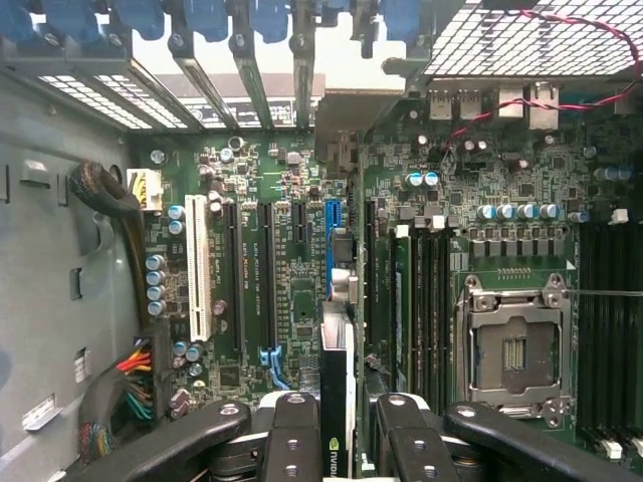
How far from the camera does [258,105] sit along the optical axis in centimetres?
19.2

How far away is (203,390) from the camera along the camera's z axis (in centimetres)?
24.7

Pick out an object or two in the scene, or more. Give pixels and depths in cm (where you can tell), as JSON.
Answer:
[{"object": "processor socket", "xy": [512, 346], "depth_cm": 25.3}, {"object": "motherboard", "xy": [291, 301], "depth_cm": 24.7}, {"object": "gpu", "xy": [337, 377]}]

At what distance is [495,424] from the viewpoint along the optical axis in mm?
93

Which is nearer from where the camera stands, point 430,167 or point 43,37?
point 43,37

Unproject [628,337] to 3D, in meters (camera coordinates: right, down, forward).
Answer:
(0.202, 0.061, 0.257)

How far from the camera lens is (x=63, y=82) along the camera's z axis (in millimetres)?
150

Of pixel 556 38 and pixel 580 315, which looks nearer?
pixel 556 38

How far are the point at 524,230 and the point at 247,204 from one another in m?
0.176

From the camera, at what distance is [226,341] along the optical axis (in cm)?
24.6

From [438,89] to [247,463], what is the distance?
0.213 meters

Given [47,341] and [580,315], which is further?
[580,315]

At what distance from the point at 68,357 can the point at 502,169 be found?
0.849 feet

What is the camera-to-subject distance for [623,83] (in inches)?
8.64

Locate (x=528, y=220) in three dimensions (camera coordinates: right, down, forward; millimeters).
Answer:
(133, -16, 251)

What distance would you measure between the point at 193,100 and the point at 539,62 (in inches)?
6.61

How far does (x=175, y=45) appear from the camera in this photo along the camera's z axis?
13.0 centimetres

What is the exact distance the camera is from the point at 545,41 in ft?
0.552
